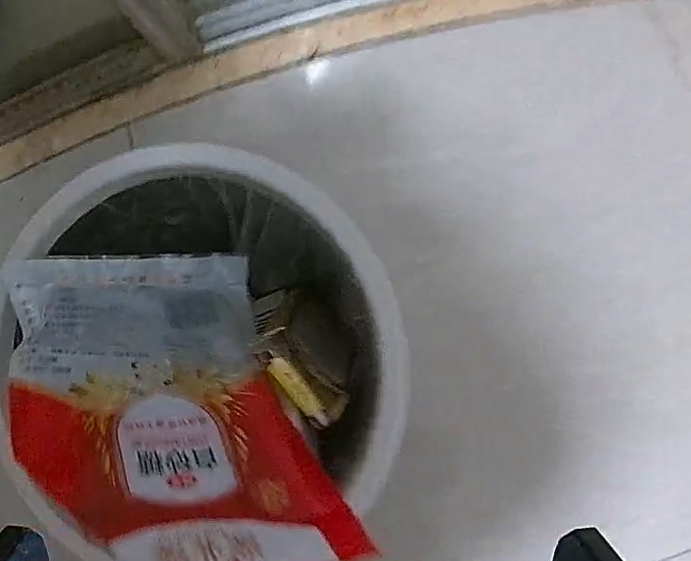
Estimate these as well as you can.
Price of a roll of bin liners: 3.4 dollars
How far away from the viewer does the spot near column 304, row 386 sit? 0.326 m
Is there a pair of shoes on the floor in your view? No, there are no shoes on the floor.
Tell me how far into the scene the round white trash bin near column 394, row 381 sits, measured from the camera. 0.286 m
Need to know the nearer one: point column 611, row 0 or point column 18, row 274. point column 18, row 274
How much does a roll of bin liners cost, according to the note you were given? A roll of bin liners costs 3.4 dollars.
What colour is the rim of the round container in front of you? The rim is white.
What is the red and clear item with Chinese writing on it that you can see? A plastic sugar bag
